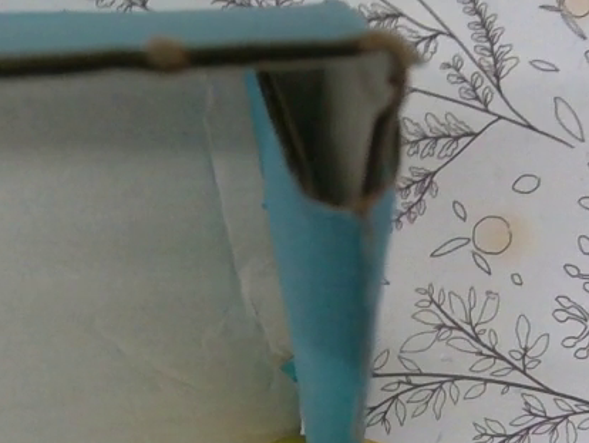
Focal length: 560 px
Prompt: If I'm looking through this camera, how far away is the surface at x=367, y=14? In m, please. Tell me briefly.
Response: From the viewpoint of this photo, the surface at x=367, y=14 is 0.123 m away.

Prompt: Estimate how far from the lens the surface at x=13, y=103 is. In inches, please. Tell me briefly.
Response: In camera coordinates, the surface at x=13, y=103 has a depth of 4.6 in.

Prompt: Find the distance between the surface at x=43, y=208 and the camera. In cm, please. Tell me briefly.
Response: The distance from the camera to the surface at x=43, y=208 is 11.7 cm.

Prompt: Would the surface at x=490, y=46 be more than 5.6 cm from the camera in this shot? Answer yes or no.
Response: yes

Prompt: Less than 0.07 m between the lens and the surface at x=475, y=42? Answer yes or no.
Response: no

